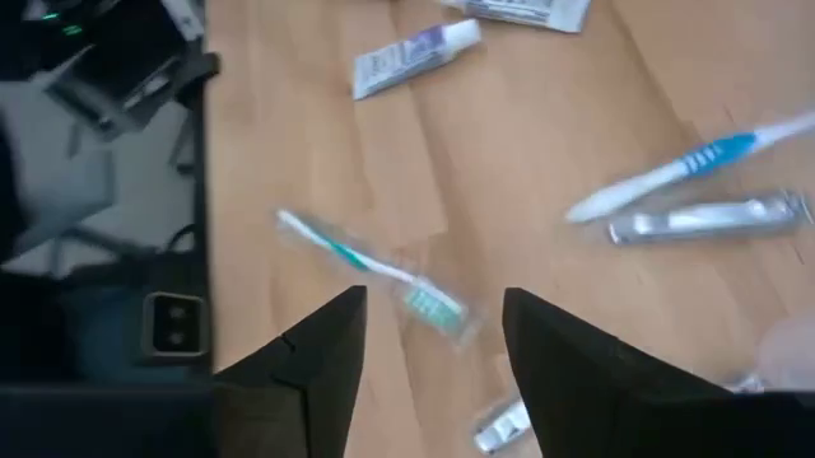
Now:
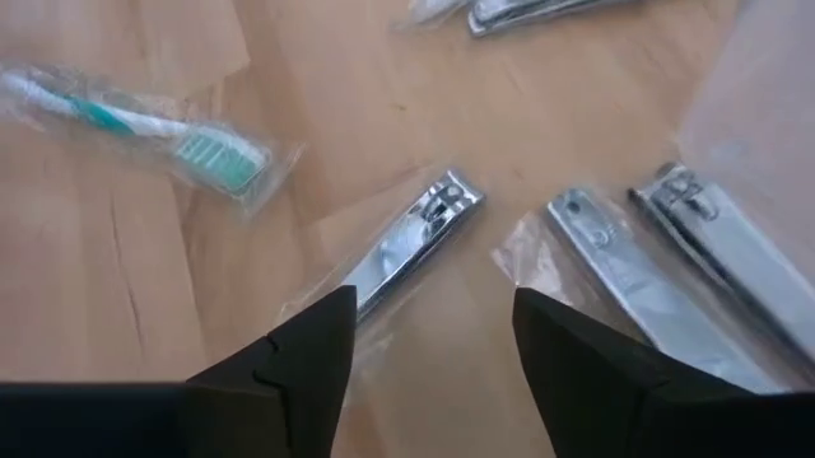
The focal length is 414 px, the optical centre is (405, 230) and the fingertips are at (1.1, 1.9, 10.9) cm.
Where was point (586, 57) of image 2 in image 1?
[697, 273]
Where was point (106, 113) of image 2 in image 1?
[351, 254]
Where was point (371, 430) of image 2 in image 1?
out of view
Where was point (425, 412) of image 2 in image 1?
out of view
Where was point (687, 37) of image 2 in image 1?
[777, 269]
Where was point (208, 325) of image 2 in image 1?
[425, 425]
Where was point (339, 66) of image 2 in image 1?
[513, 247]
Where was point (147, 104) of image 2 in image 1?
[376, 251]
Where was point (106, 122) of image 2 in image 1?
[351, 260]
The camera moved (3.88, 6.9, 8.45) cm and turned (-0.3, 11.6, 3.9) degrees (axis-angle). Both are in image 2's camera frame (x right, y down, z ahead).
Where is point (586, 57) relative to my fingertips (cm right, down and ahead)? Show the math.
Same point in image 1: (697, 273)
Lens distortion: small
Without the rotation = (697, 273) rotated by (0.3, -11.6, -3.9) degrees = (588, 251)
Disparity in y = 251 - 57 = 194 px
Pixels from centre = 251 - 230 = 21 px
Depth = (focal length * move down - pixels from centre * move ahead) / disparity = (414 * 6.9 - 21 * 8.45) / 194 = (2856.6 - 177.45) / 194 = 2679.15 / 194 = 13.8 cm
Right of the camera = (x - centre x) * depth / focal length = (586 - 405) * 13.8 / 414 = 6.0 cm
Down from the camera = (y - centre y) * depth / focal length = (57 - 230) * 13.8 / 414 = -5.8 cm
Offset = (right, down, depth) - fingertips = (6.0, -5.8, 13.8) - (1.1, 1.9, 10.9) = (4.9, -7.7, 2.9) cm
Would the fingertips close on that exact spot? no
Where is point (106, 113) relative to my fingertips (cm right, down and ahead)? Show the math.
Same point in image 1: (351, 254)
Lens distortion: small
Without the rotation = (351, 254) rotated by (0.3, -11.6, -3.9) degrees = (264, 260)
Disparity in x = 264 - 106 = 158 px
Pixels from centre = 264 - 405 = -141 px
Depth = (focal length * move right - pixels from centre * move ahead) / disparity = (414 * 3.88 - (-141) * 8.45) / 158 = (1606.32 - (-1191.45)) / 158 = 2797.77 / 158 = 17.7 cm
Right of the camera: about -12.9 cm
Down from the camera: about -5.1 cm
Offset = (right, down, depth) - fingertips = (-12.9, -5.1, 17.7) - (1.1, 1.9, 10.9) = (-14.0, -7.0, 6.8) cm
Would the fingertips close on that exact spot? no
